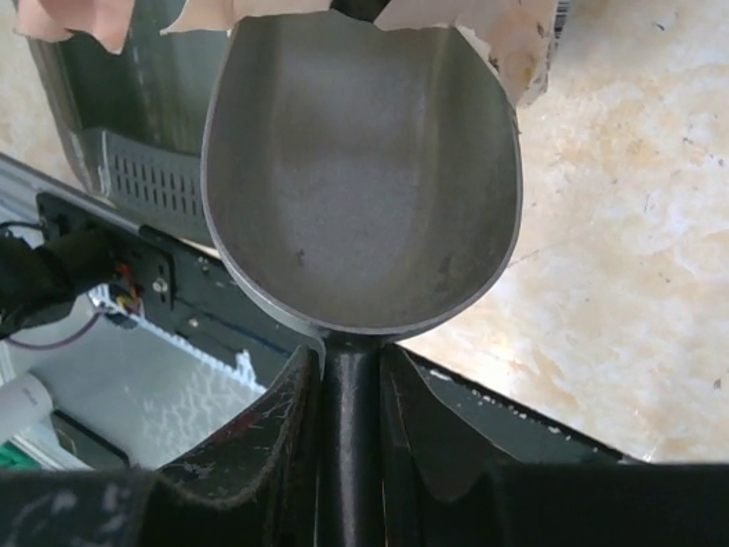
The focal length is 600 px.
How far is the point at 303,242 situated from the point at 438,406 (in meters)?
0.073

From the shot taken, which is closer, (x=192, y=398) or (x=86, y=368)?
(x=192, y=398)

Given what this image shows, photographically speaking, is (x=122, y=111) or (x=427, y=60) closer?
(x=427, y=60)

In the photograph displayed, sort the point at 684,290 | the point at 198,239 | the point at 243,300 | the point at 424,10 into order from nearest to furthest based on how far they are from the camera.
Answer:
the point at 424,10
the point at 684,290
the point at 198,239
the point at 243,300

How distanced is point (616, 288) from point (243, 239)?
0.292 metres

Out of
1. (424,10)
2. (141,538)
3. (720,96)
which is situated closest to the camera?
(141,538)

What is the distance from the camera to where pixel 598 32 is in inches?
12.40

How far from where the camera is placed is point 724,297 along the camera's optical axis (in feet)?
1.117

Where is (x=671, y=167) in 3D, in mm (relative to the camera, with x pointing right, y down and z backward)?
(170, -58, -326)

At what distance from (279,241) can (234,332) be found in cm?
44.5

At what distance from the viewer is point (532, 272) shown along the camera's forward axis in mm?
397

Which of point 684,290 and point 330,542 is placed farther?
point 684,290

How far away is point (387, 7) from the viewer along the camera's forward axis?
17.8 cm

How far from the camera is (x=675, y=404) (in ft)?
1.266

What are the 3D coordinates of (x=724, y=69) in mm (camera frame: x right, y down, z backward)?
(180, -102, -293)

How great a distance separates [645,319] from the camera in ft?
1.216

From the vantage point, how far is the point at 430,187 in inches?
6.72

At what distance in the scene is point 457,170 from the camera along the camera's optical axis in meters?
0.169

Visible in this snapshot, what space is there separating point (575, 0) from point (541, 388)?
0.853 ft

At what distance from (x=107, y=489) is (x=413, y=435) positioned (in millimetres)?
60

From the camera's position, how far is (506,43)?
172 millimetres

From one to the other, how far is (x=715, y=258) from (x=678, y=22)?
13.1 cm

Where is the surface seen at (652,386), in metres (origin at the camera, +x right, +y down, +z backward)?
(0.190, 0.074, -0.389)
